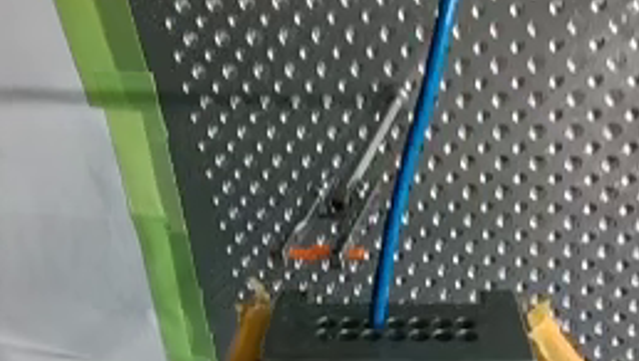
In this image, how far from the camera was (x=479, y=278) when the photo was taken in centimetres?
47.5

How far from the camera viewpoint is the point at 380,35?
41.7 cm

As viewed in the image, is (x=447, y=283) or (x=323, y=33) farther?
(x=447, y=283)

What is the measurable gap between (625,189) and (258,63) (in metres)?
0.23

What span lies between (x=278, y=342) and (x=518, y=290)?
0.39 meters

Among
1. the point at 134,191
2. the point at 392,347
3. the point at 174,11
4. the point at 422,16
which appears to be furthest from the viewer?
the point at 134,191

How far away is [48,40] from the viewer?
0.49 meters

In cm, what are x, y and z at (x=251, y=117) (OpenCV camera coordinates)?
(-4.2, -3.9, 46.9)

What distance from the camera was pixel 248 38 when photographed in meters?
0.44

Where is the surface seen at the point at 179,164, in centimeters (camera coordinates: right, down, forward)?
(-9.2, -1.0, 50.3)

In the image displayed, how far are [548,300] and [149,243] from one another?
0.28 m

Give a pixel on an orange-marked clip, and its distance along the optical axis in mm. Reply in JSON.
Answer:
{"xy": [340, 211], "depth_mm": 482}

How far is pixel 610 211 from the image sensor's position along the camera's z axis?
0.42 metres

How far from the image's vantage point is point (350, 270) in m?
0.50

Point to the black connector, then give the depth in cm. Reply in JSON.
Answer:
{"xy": [399, 342], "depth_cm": 11.1}

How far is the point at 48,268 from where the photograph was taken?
604mm

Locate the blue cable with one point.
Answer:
[417, 137]

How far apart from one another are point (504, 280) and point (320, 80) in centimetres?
17.3

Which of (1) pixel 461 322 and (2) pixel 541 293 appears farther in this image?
(2) pixel 541 293

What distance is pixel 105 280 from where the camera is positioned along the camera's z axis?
58.7 centimetres
